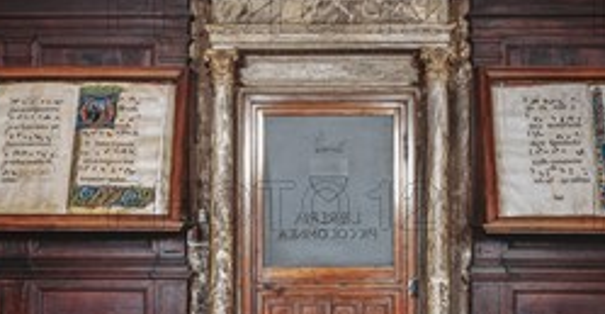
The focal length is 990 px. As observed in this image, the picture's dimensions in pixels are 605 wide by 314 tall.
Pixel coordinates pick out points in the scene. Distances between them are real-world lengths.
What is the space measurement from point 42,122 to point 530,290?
2928 mm

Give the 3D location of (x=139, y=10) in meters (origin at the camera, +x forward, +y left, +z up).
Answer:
(5.85, 0.95, 0.86)

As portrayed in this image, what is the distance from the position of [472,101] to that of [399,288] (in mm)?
1171

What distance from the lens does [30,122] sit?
5700 millimetres

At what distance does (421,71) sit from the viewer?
5.70 meters

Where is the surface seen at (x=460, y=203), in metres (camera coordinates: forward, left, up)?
(5.71, -0.92, -0.27)

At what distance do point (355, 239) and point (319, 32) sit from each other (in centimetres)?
121

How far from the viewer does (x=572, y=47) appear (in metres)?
5.75

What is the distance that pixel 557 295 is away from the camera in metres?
5.46

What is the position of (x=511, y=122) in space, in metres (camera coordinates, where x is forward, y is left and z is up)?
(5.58, -1.19, 0.19)

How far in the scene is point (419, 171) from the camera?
570 centimetres

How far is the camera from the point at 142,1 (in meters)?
5.85

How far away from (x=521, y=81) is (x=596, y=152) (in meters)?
0.59

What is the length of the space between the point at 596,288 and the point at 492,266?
59 centimetres

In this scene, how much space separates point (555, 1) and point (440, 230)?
151 cm

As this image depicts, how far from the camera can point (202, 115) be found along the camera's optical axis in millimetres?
5822

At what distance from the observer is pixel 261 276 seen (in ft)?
18.8

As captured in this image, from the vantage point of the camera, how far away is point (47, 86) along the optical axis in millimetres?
5796
